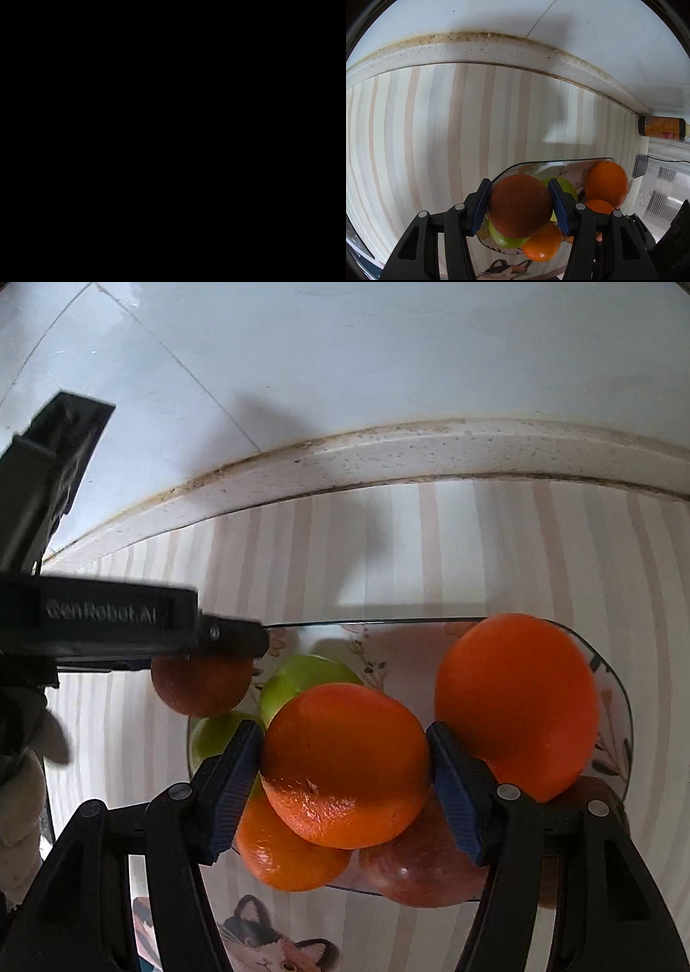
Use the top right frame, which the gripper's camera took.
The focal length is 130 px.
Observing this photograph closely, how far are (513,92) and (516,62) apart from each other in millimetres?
39

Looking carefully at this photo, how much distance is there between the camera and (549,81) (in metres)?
0.165

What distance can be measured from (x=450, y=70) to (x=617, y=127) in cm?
32.1

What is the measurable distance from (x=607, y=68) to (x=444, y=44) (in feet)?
0.654

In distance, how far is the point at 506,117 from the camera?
0.510 feet

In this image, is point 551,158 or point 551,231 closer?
point 551,231

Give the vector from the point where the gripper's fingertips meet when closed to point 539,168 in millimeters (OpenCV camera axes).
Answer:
(24, -8, 24)

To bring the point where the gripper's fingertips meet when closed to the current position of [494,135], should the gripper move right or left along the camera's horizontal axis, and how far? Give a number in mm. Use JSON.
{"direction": "left", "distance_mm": 28}

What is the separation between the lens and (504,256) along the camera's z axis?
18.9 centimetres

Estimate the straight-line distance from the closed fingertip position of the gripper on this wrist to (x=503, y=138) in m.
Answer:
0.055

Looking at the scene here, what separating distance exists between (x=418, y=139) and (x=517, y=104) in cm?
13.0

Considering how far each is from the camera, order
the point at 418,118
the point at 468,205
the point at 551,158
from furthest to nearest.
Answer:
the point at 551,158 → the point at 418,118 → the point at 468,205

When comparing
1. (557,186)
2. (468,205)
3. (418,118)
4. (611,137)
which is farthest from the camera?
(611,137)

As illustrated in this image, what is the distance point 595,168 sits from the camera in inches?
7.00

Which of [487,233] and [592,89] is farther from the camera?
[592,89]

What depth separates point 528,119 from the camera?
165 mm

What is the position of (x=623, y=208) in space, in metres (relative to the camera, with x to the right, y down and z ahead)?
(0.382, 0.227, 0.325)

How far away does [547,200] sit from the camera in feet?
0.300

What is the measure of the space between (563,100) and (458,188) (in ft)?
0.614

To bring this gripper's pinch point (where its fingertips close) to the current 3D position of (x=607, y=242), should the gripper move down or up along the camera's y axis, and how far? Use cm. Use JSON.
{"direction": "down", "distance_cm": 1.9}

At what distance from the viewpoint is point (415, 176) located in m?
0.128

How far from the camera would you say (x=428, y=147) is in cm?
13.1

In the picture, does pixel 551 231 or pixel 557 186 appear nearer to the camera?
pixel 557 186

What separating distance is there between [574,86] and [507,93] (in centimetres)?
10.8

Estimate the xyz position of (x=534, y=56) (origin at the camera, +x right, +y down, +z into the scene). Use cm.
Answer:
(1.8, -9.9, 12.0)

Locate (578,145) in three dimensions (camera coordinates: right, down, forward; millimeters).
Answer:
(97, -2, 197)

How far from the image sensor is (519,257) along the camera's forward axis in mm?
201
